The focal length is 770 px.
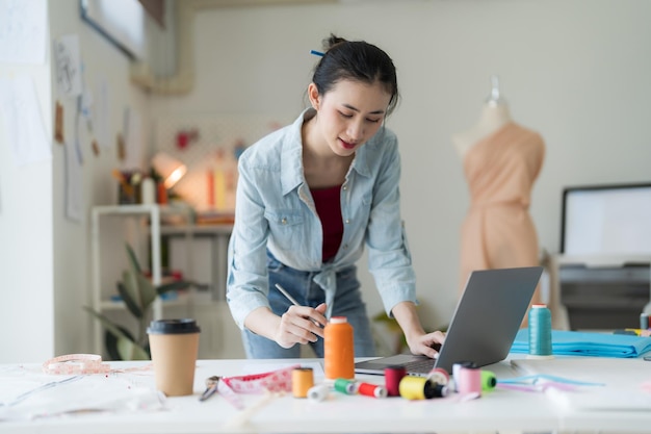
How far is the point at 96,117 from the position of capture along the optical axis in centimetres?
359

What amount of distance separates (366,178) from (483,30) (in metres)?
2.88

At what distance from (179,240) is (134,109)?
76cm

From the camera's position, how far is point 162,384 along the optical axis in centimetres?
125

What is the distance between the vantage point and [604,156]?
441 centimetres

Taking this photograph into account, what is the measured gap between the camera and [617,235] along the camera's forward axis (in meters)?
4.09

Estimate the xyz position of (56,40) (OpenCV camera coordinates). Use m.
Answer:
(-1.09, -0.71, 3.12)

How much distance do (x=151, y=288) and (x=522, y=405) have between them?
8.12 ft

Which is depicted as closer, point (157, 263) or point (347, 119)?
point (347, 119)

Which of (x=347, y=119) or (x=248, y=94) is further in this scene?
(x=248, y=94)

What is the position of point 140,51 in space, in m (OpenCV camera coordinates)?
(-1.00, -0.90, 4.19)

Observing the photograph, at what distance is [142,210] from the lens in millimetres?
3605

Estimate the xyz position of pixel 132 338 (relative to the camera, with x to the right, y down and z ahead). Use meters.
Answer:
(-0.85, 0.53, 3.39)

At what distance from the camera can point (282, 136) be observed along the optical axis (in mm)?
1851

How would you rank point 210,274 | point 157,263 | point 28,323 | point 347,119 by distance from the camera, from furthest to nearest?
point 210,274
point 157,263
point 28,323
point 347,119

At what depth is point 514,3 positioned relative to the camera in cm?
443

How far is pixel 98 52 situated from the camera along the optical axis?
3631 millimetres

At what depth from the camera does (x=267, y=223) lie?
6.09ft

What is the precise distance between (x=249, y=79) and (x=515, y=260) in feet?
6.38

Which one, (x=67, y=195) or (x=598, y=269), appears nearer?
(x=67, y=195)

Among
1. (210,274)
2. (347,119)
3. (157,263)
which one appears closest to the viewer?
(347,119)

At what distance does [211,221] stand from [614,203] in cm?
217

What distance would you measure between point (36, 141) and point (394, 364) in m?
2.10
